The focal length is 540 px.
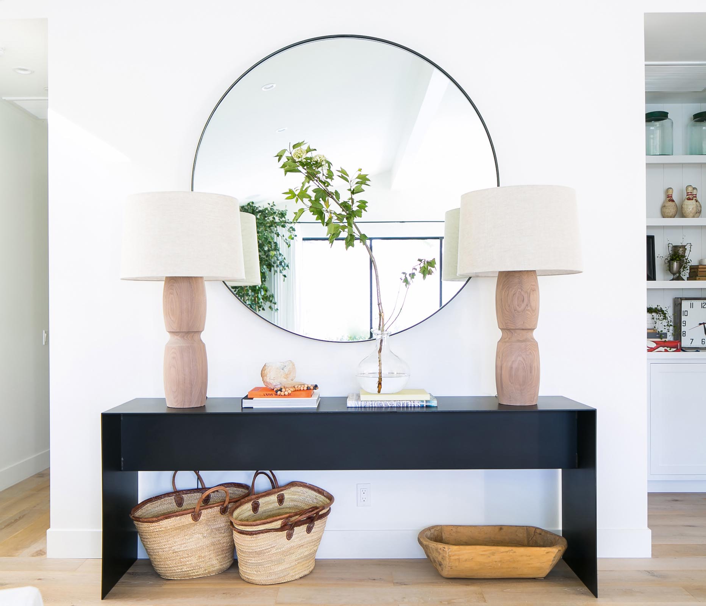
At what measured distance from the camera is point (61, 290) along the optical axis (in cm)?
235

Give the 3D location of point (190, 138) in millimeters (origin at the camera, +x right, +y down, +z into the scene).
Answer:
(-708, -718, 2361)

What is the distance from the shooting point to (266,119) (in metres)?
2.31

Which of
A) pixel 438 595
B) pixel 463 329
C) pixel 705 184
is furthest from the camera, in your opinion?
pixel 705 184

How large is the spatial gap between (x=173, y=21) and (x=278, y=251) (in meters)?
1.10

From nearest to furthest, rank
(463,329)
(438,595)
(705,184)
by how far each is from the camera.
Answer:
(438,595), (463,329), (705,184)

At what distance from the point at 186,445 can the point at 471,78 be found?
1911 mm

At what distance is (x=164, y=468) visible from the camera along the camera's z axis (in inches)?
79.1

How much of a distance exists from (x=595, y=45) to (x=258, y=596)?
2.61 metres

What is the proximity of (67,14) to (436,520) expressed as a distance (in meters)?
2.71

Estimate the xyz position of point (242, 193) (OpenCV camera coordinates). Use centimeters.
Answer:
(-47, -47, 230)

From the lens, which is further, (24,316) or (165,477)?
(24,316)

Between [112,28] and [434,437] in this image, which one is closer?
[434,437]

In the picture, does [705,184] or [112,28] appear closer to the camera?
[112,28]

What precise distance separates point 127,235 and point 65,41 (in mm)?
1074

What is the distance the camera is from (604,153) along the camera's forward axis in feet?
7.67

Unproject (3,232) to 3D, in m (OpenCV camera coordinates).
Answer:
(-2.18, -0.44, 3.39)

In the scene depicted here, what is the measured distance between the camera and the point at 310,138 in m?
2.29

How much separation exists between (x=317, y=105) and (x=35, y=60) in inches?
60.5

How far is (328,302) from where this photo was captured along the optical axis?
2312 millimetres

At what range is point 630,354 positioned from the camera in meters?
2.34

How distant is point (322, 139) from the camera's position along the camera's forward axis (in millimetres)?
2295

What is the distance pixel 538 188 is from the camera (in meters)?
1.88
